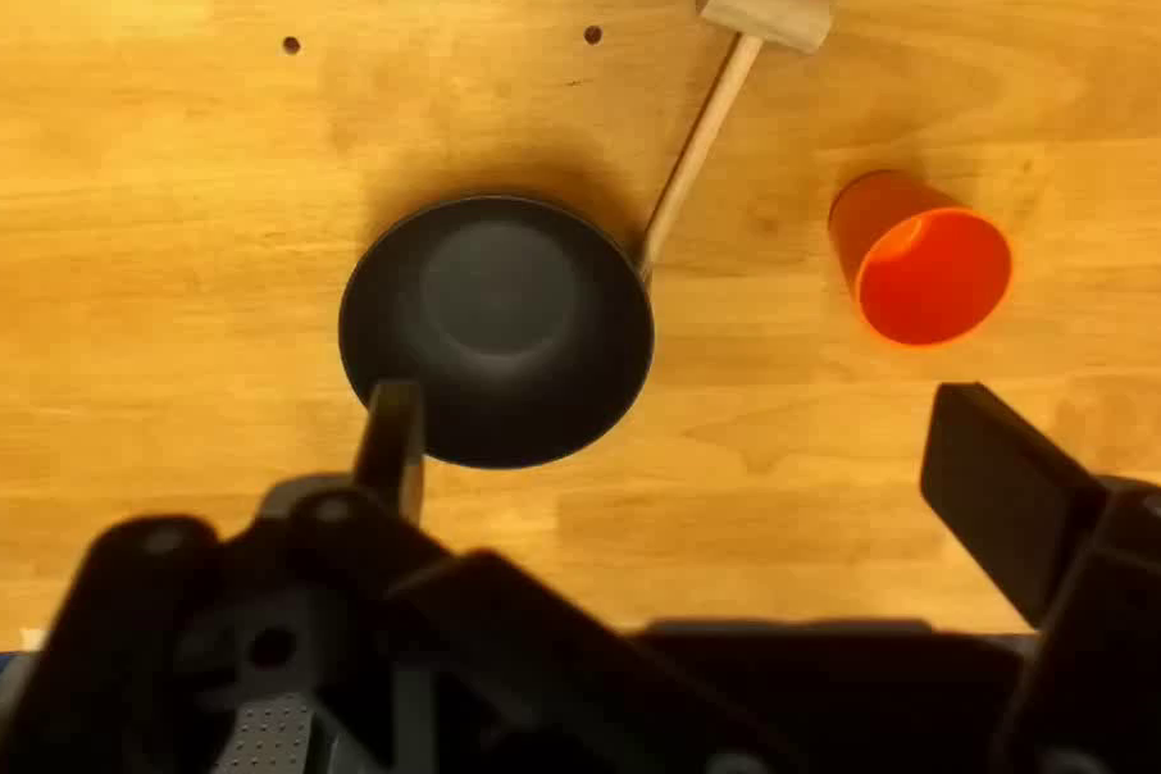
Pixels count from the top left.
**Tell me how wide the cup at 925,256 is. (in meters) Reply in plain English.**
The cup at 925,256 has a width of 0.095 m.

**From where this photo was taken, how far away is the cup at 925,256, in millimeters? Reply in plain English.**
Seen from the camera, the cup at 925,256 lies at a depth of 529 mm.

